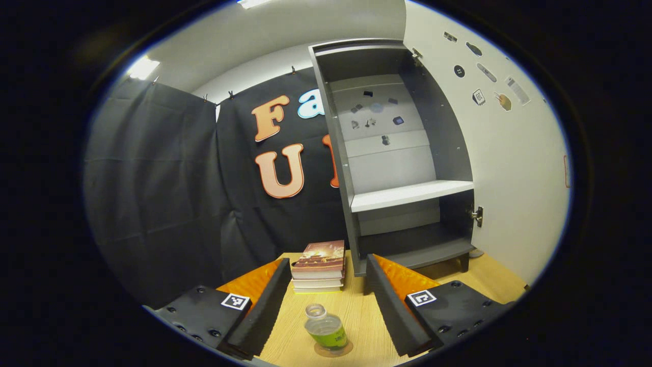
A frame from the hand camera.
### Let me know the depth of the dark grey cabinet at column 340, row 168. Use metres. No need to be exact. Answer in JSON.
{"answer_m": 0.36}

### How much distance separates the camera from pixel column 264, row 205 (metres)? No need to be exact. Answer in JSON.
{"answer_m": 0.92}

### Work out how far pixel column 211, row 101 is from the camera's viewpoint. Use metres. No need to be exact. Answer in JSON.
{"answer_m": 1.01}

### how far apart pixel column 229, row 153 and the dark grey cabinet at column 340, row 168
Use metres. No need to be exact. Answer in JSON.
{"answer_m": 0.88}

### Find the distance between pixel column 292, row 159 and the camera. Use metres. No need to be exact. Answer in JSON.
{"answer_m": 0.84}

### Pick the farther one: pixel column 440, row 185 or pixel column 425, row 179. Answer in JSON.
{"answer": "pixel column 425, row 179"}

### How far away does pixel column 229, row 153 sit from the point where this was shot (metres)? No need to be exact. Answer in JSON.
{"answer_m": 0.91}

